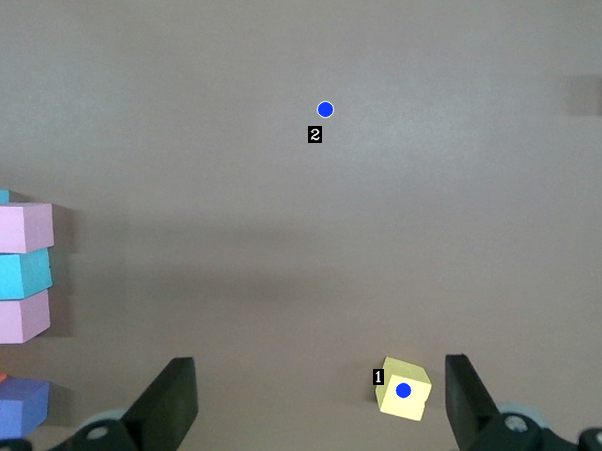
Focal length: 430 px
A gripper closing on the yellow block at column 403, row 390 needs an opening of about 82 millimetres.
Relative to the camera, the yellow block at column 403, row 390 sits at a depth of 610 millimetres.
